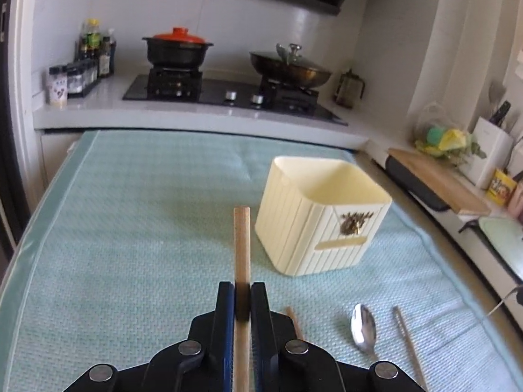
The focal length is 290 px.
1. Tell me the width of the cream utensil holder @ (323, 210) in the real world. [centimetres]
Around 17.7 cm, I'd say.
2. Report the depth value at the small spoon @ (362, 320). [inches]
Approximately 12.8 in.
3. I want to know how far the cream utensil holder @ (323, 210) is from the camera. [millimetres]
It's roughly 330 mm from the lens.
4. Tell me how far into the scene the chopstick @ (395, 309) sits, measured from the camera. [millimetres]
Somewhere near 373 mm.
